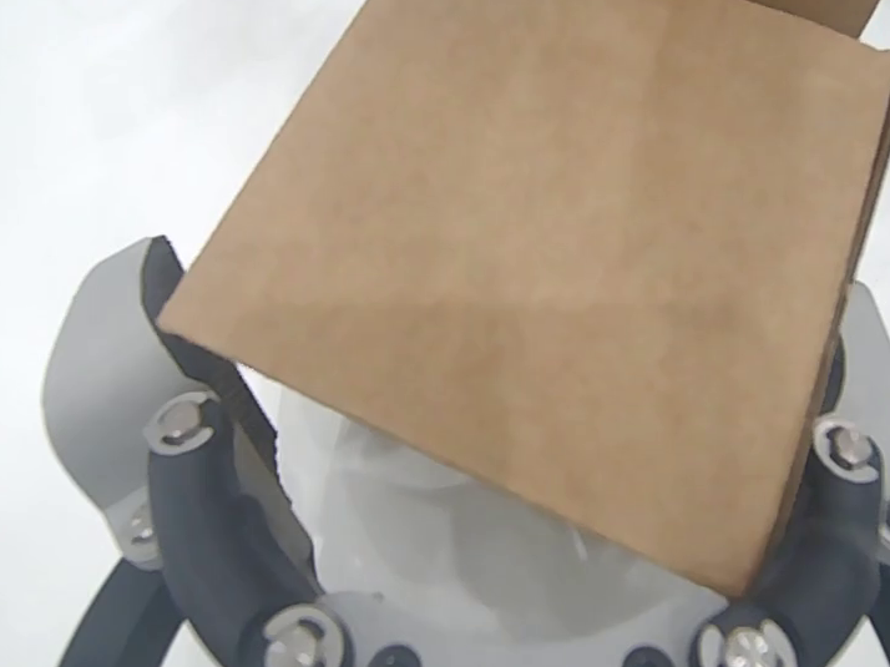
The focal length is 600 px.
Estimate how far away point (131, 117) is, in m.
0.186
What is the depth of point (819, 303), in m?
0.079
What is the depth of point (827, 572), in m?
0.066
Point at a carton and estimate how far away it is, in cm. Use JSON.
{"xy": [566, 249], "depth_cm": 8.1}
